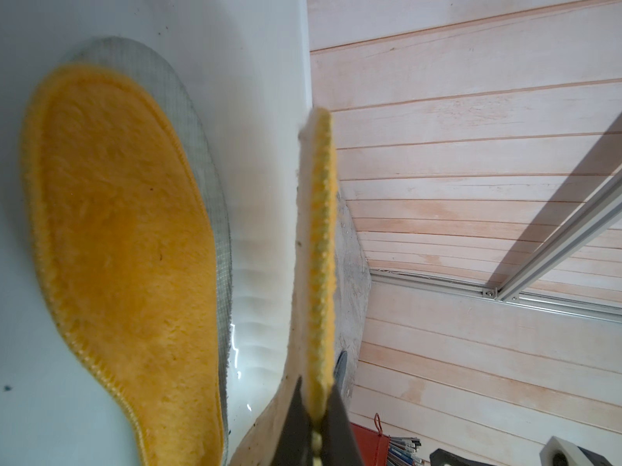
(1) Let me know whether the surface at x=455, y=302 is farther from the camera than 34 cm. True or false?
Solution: true
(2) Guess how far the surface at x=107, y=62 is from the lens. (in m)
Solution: The surface at x=107, y=62 sits about 0.103 m away.
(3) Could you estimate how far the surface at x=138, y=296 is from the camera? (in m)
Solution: Roughly 0.113 m from the viewpoint.
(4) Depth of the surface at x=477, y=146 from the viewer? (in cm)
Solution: Roughly 35.3 cm from the viewpoint.
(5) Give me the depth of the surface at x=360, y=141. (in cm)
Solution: The depth is 38.9 cm.
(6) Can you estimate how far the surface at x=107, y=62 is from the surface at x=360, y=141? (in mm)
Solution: ~331 mm
